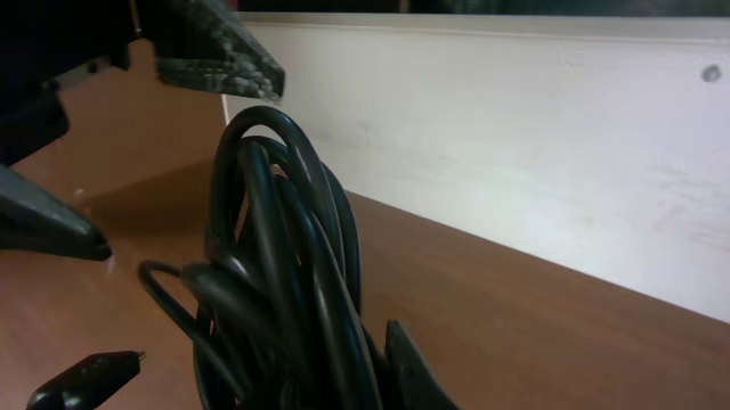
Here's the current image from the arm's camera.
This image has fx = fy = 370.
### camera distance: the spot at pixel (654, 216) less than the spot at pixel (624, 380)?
No

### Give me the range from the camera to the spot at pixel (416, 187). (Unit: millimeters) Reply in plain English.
I'd estimate 776mm.

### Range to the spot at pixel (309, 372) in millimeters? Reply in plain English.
The spot at pixel (309, 372) sits about 65mm away.

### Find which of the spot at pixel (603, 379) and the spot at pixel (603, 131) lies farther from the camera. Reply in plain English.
That would be the spot at pixel (603, 131).

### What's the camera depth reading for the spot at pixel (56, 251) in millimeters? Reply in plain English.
About 103mm.

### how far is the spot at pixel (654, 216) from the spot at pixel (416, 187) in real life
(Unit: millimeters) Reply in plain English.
Around 398mm, point to point.

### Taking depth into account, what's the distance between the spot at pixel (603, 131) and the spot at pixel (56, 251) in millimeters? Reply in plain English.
roughly 624mm

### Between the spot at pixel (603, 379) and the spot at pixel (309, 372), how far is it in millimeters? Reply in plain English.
approx 525mm

